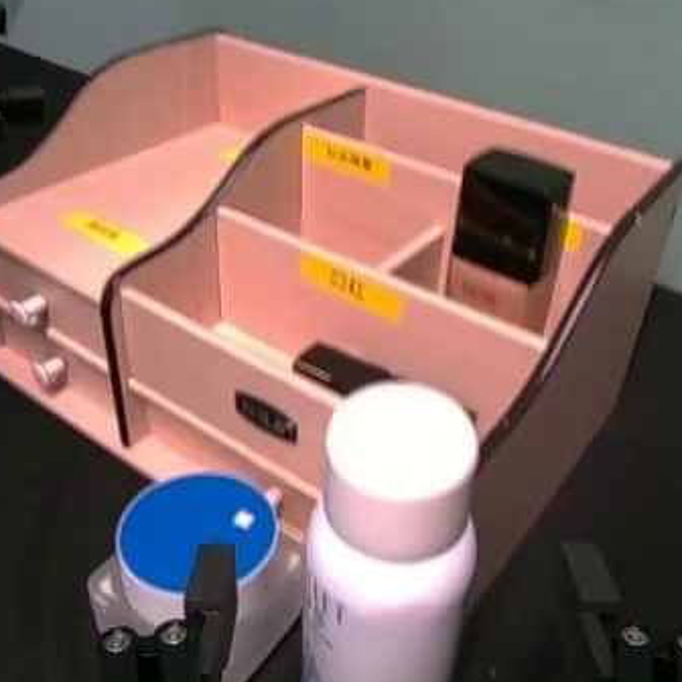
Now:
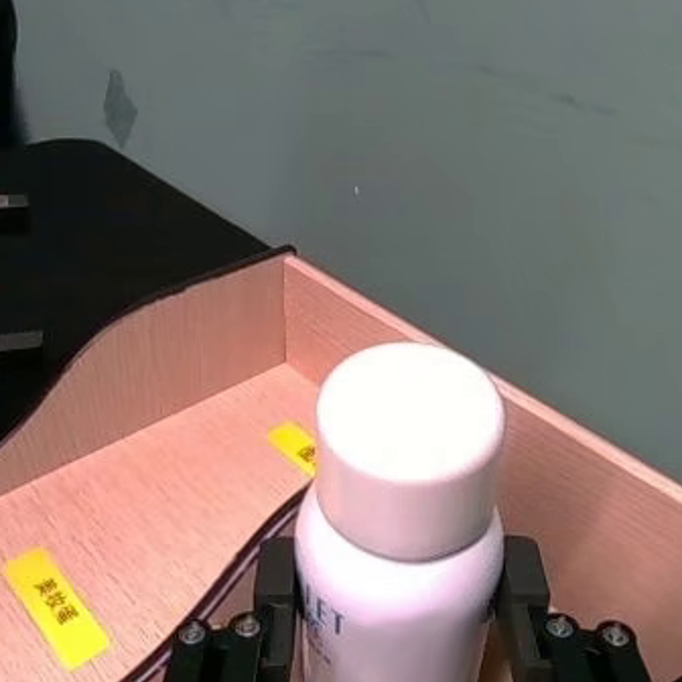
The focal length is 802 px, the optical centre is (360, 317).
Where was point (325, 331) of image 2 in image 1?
[254, 89]
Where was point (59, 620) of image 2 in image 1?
[110, 238]
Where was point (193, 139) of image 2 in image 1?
[83, 17]
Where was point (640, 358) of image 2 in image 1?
hidden
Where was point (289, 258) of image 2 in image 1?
[219, 36]
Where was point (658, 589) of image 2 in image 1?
hidden
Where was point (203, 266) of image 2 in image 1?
hidden
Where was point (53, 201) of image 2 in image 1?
out of view
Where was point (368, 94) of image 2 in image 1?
out of view
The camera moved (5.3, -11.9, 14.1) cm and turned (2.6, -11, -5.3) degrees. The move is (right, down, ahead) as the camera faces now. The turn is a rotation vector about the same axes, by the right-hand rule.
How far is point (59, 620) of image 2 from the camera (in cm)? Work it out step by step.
In image 1: (110, 238)
Lens distortion: small
With the camera's turn undone = (110, 238) rotated by (-2.6, 11, 5.3) degrees = (278, 262)
Shift in y = 262 − 620 = -358 px
Pixels from centre = 262 − 317 = -55 px
Depth = (focal length × move down − pixels from centre × move ahead) / shift = (802 × (-11.9) − (-55) × 14.1) / (-358) = (-9543.8 − (-775.5)) / (-358) = -8768.3 / (-358) = 24.5 cm
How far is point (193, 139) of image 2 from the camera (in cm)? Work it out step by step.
In image 1: (83, 17)
Lens distortion: small
With the camera's turn undone = (83, 17) rotated by (-2.6, 11, 5.3) degrees = (274, 54)
Shift in y = 54 − 139 = -85 px
Pixels from centre = 54 − 317 = -263 px
Depth = (focal length × move down − pixels from centre × move ahead) / shift = (802 × (-11.9) − (-263) × 14.1) / (-85) = (-9543.8 − (-3708.3)) / (-85) = -5835.5 / (-85) = 68.7 cm
